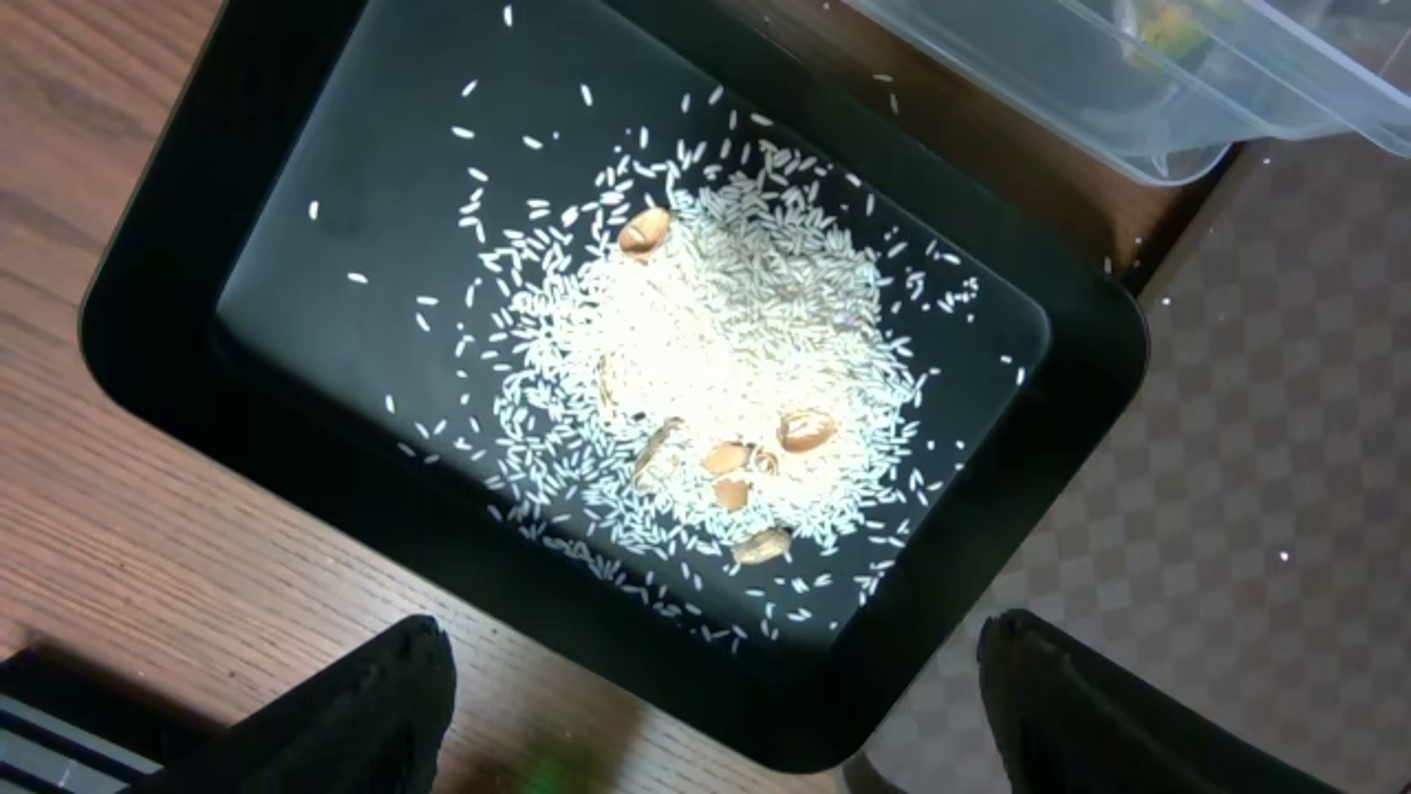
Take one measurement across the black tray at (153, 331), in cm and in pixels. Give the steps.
True size ~ 27.0 cm
Edge pixels: (190, 76), (1017, 544)
Size in pixels = sqrt((1017 - 190)**2 + (544 - 76)**2) = 950 px
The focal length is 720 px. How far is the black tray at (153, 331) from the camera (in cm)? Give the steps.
Depth = focal length * true size / size in pixels = 720 * 27.0 / 950 = 20.5 cm
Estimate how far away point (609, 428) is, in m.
0.248
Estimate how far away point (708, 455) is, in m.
0.248
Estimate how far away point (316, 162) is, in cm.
22.9
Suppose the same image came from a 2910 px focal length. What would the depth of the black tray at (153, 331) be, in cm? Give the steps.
Depth = focal length * true size / size in pixels = 2910 * 27.0 / 950 = 82.7 cm
